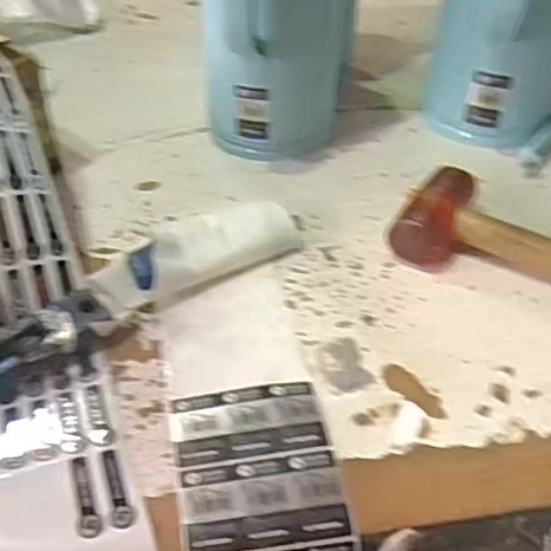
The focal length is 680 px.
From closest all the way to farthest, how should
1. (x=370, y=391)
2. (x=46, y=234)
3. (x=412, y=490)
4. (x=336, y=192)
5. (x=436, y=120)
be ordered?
1. (x=412, y=490)
2. (x=370, y=391)
3. (x=46, y=234)
4. (x=336, y=192)
5. (x=436, y=120)

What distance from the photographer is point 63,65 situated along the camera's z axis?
842 mm

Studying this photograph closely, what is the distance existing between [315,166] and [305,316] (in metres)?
0.214

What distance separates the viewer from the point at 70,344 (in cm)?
47.9

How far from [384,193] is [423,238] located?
0.101m

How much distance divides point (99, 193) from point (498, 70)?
1.291 feet

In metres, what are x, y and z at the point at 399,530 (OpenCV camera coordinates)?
(0.073, 0.152, 0.417)

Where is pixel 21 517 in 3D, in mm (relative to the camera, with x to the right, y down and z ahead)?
(-149, 142, 391)

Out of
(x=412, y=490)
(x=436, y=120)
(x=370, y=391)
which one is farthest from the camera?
(x=436, y=120)

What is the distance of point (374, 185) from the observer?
2.179 ft

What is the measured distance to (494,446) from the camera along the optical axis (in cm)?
44.8

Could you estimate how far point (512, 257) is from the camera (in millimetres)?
566

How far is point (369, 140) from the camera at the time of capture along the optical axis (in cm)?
73.0

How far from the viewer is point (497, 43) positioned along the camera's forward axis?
0.637 m

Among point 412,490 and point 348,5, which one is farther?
point 348,5

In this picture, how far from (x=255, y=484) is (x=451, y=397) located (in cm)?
14.8

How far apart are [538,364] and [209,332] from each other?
0.233m

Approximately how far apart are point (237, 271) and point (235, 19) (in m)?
0.208

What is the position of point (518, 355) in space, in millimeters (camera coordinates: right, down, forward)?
(170, 56, 502)

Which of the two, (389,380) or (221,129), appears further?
(221,129)

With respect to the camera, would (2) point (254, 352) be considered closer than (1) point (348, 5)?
Yes

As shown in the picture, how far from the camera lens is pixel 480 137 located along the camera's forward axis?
701 millimetres

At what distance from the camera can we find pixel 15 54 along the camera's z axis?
0.605 meters
